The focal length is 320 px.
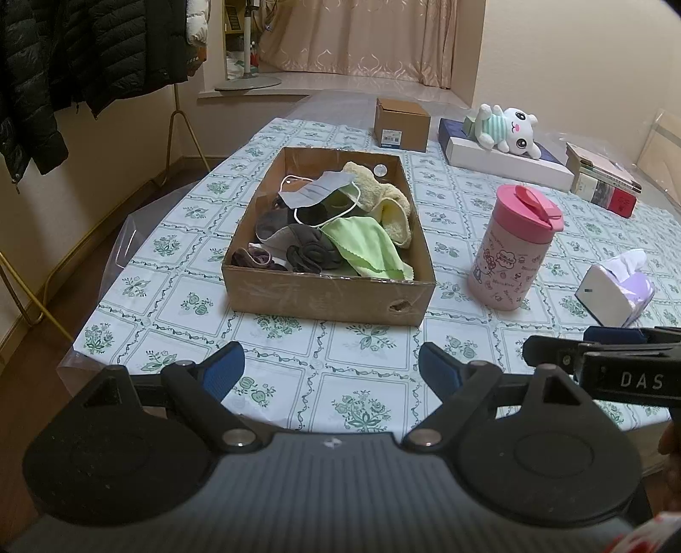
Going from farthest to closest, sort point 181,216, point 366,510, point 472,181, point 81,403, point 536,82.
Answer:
1. point 536,82
2. point 472,181
3. point 181,216
4. point 81,403
5. point 366,510

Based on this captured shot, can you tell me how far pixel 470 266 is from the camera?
1.411ft

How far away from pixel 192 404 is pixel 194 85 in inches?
75.90

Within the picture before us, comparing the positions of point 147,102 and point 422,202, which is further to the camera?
point 147,102

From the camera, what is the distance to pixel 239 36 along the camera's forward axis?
1555 mm

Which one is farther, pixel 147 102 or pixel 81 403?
pixel 147 102

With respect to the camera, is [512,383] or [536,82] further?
[536,82]

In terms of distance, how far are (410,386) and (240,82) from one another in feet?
6.12

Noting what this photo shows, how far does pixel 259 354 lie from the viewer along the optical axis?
0.31 meters

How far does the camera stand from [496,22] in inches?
40.04

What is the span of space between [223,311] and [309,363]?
0.12 metres

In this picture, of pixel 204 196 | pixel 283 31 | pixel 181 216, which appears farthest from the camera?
pixel 283 31

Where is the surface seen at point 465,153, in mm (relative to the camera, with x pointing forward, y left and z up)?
(679, -320, 277)

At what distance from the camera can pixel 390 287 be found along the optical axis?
0.30 meters

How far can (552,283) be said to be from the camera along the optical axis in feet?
1.32

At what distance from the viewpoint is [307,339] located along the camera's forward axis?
0.32m

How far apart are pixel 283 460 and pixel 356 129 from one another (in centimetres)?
91.8

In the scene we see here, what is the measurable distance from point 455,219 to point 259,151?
1.462 feet

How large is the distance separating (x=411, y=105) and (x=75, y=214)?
1.36 m

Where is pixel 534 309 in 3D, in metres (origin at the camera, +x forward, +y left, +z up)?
(0.364, -0.274, -0.054)

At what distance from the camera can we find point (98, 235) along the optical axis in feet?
3.82

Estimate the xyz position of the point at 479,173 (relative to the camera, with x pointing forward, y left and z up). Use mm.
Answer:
(682, -355, 229)

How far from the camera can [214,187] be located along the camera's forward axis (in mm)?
542
